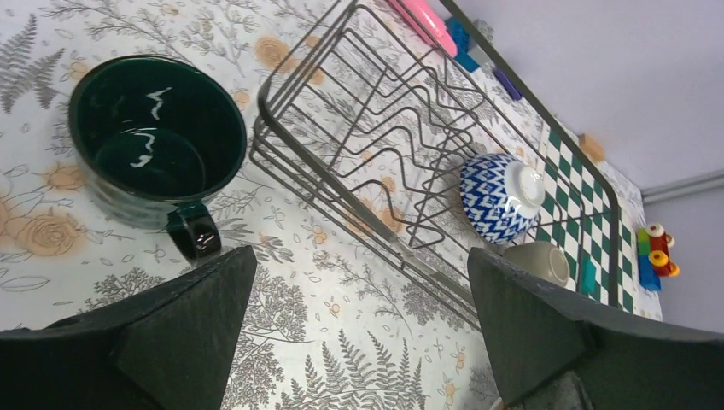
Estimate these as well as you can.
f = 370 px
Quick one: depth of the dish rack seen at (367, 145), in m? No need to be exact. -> That's 0.40 meters.
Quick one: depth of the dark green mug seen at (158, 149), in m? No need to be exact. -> That's 0.27 meters.
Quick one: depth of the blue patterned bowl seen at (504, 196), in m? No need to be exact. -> That's 0.41 meters.
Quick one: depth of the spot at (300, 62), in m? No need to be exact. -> That's 0.38 meters.
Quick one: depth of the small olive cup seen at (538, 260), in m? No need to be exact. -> That's 0.41 meters.
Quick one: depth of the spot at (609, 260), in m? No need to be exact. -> That's 0.66 meters.
